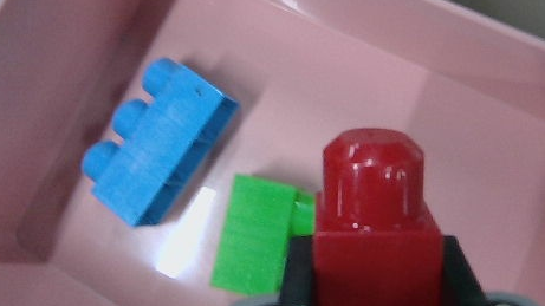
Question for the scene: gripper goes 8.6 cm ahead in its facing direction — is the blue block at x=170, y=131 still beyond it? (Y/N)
Y

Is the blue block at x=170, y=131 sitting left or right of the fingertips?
left

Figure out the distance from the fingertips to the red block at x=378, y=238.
2.9 cm

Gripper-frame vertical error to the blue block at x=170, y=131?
up by 0.2 cm

